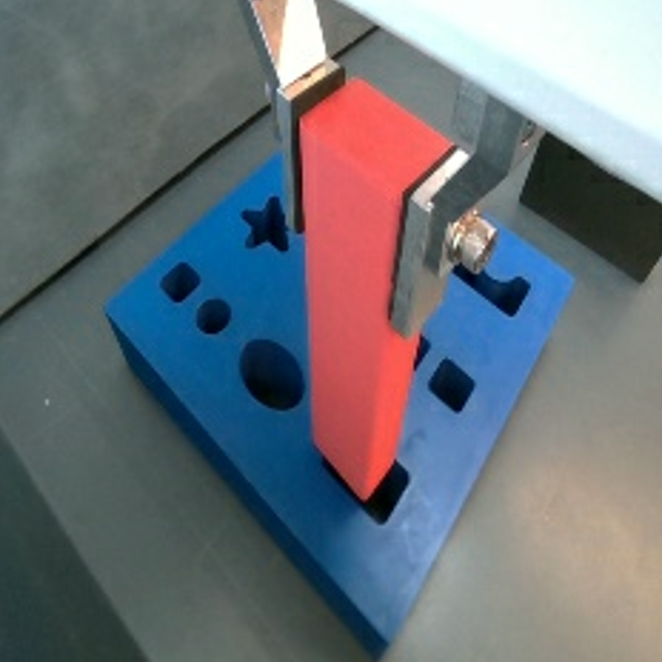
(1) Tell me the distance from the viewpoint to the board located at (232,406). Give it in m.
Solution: 0.254 m.
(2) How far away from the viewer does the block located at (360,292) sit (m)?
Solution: 0.143 m.
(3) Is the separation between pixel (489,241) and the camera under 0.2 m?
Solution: Yes.
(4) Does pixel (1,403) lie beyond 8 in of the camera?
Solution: Yes.
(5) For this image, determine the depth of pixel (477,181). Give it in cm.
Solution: 10.3 cm.
